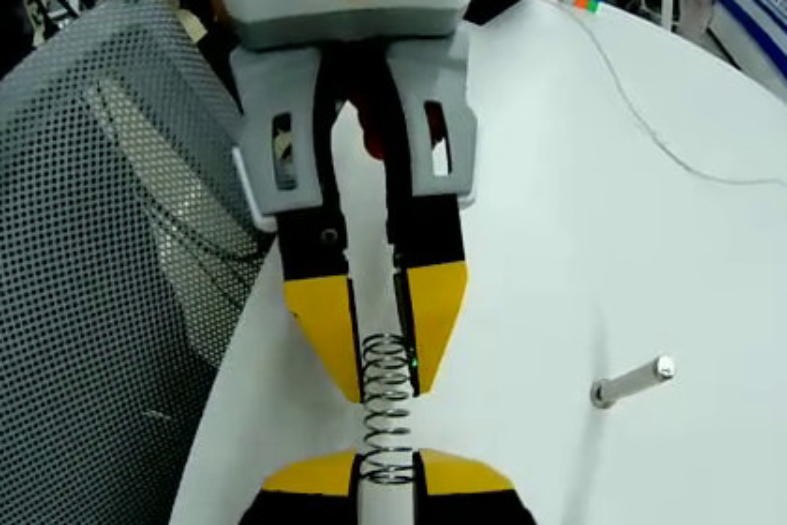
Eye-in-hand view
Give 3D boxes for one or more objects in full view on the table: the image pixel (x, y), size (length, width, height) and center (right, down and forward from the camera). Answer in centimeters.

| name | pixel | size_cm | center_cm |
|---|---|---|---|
| silver metal cylinder | [660, 370] | [1.5, 1.1, 5.8] | [11.3, 5.9, 16.2] |

